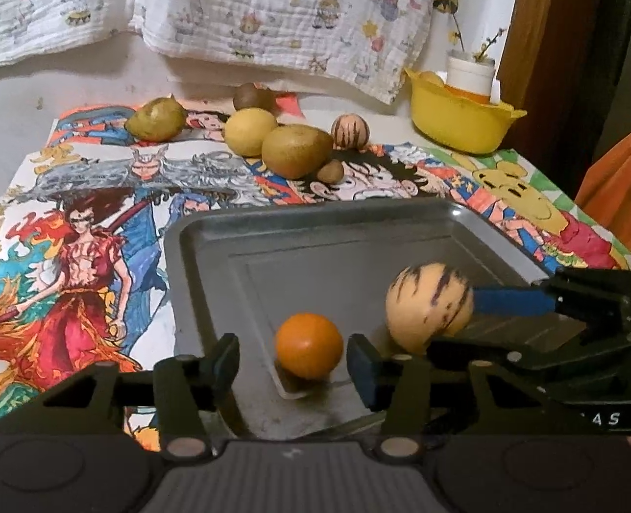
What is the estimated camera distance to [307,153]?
1.117 feet

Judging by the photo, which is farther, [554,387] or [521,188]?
[521,188]

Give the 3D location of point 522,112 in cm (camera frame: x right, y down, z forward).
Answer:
(35.6, -24.1, 51.1)

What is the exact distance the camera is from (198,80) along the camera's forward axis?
0.467 m

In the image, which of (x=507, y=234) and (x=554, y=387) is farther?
(x=507, y=234)

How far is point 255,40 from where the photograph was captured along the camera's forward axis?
454 mm

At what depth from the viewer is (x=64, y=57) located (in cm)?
36.7

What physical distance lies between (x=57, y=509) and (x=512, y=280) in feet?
1.112

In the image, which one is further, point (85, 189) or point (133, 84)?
point (133, 84)

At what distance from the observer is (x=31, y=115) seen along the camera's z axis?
15.48 inches

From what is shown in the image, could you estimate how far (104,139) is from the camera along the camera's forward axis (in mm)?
362

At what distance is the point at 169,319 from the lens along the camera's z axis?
0.203 m

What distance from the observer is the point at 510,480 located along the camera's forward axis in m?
0.046

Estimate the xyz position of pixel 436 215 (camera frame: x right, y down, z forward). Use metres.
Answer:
(0.125, -0.041, 0.359)

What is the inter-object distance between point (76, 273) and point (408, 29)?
1.929 feet

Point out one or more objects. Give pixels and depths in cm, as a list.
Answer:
- tray (211,285): 23.0 cm

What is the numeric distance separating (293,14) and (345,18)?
8.5cm

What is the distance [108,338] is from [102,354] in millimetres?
13
